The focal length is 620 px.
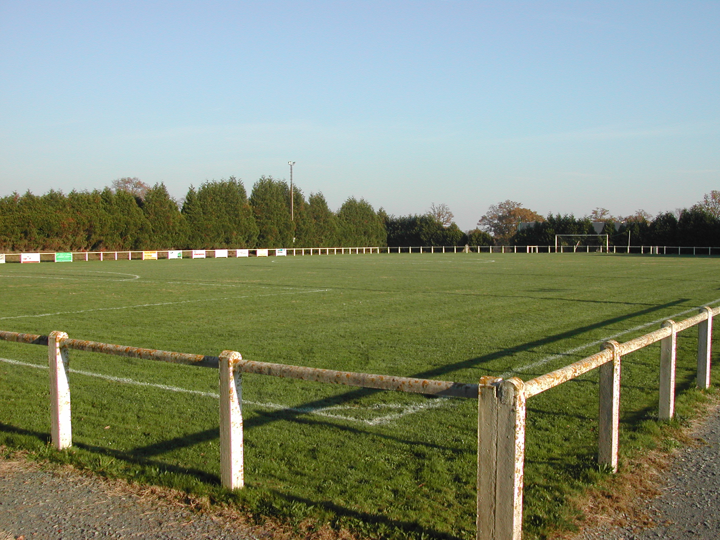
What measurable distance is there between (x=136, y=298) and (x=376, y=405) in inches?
542

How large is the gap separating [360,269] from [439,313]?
20.8m

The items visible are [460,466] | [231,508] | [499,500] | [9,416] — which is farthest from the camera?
[9,416]

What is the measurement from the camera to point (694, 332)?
36.9 ft

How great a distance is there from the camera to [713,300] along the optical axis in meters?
17.0

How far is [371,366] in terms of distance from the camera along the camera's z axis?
8.28 meters

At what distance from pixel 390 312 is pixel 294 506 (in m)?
10.7

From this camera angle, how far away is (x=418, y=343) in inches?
401

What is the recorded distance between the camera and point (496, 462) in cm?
338

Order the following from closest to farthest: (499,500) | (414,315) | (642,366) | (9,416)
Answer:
(499,500), (9,416), (642,366), (414,315)

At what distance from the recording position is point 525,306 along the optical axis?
1555 cm

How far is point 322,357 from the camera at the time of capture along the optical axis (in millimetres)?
9008

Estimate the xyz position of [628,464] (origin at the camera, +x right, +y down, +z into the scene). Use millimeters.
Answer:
(2049, 1485, 4750)

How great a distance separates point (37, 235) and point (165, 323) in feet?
159

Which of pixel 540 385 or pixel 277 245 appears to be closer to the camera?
pixel 540 385

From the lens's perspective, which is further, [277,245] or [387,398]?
[277,245]

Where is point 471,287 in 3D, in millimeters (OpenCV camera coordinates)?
(3903, 607, 21656)

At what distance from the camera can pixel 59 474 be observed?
4602 millimetres

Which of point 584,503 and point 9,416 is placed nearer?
point 584,503

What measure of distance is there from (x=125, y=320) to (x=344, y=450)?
9.67 metres

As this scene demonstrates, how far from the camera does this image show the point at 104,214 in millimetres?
60219

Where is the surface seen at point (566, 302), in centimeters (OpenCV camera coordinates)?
(546, 86, 1642)

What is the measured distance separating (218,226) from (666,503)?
70.6m
